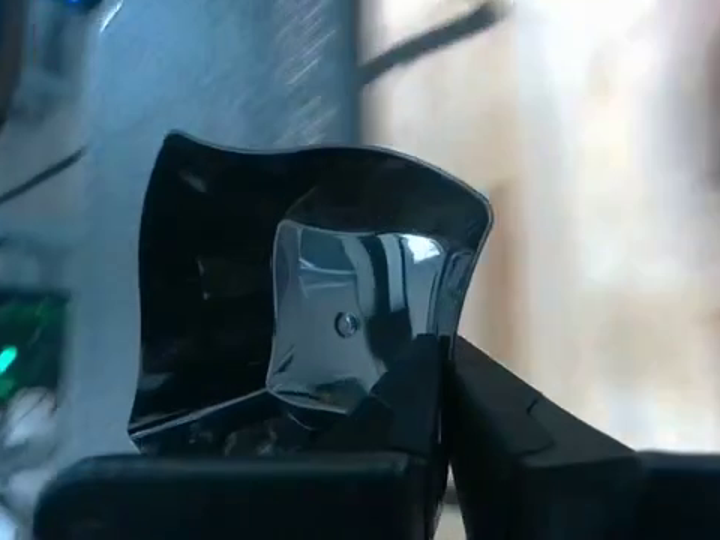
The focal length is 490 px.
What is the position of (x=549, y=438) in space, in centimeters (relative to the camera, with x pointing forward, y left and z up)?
(6.0, -2.4, -2.1)

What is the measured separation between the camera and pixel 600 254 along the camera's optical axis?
0.832 ft

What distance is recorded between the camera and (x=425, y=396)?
7.4 centimetres

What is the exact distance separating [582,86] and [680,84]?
0.050m

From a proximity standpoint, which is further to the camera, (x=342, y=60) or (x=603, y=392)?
(x=342, y=60)

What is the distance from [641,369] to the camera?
0.234 meters

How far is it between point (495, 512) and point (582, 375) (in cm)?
21.2

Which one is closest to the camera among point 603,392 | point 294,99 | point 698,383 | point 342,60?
point 698,383

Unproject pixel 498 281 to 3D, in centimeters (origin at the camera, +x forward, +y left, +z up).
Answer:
(29.1, -8.5, -0.7)

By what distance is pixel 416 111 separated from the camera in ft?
1.134

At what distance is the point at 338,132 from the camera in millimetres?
393

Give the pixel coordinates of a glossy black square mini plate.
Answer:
(306, 318)

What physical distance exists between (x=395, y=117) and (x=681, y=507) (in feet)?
1.143

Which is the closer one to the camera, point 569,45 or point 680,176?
point 680,176

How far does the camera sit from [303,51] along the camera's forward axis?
433mm

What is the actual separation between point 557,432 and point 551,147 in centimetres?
25.1

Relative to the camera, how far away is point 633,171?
24.7 centimetres

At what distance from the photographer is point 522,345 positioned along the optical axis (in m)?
0.276
